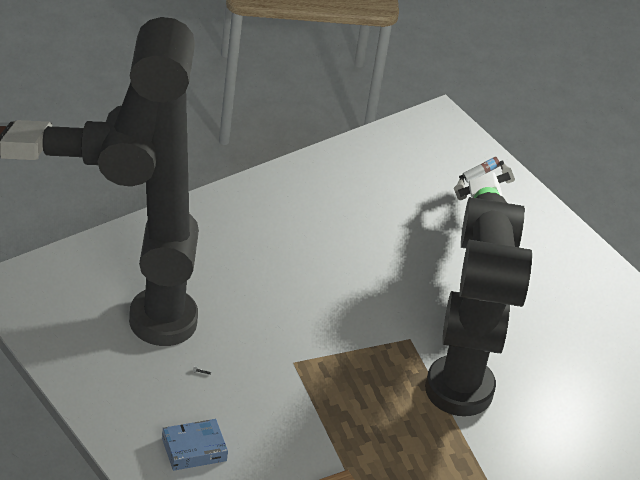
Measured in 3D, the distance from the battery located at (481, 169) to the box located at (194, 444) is 0.82 meters.
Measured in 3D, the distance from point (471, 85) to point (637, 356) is 2.12 meters.
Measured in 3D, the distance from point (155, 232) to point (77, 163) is 1.88 meters.
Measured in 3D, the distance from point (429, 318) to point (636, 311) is 0.39 meters.
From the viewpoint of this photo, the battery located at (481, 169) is 3.48 meters away.
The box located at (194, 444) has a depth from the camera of 3.03 meters.
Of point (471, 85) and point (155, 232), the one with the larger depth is point (471, 85).
